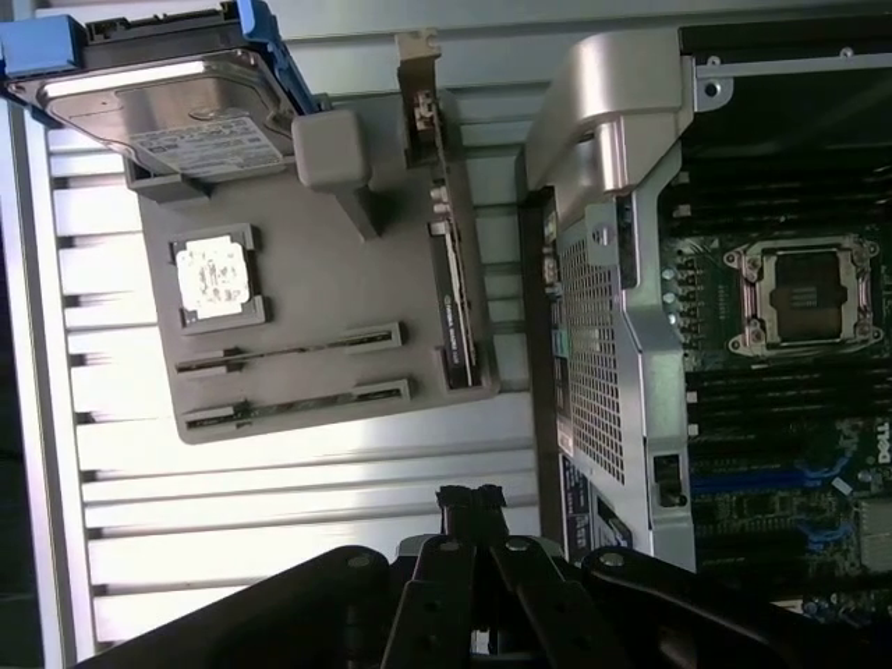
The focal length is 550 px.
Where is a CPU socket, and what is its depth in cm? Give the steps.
Location: (803, 286)
Opposite edges: (741, 300), (869, 292)
Span in the image = √((869 - 741)² + (300 - 292)²) = 128 px
Physical span ≈ 8.5 cm
Distance = focal length × physical span / span in the image = 550 × 8.5 / 128 = 36.5 cm
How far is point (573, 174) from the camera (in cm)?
26.9
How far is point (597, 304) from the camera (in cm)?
25.2
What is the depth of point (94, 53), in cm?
21.2
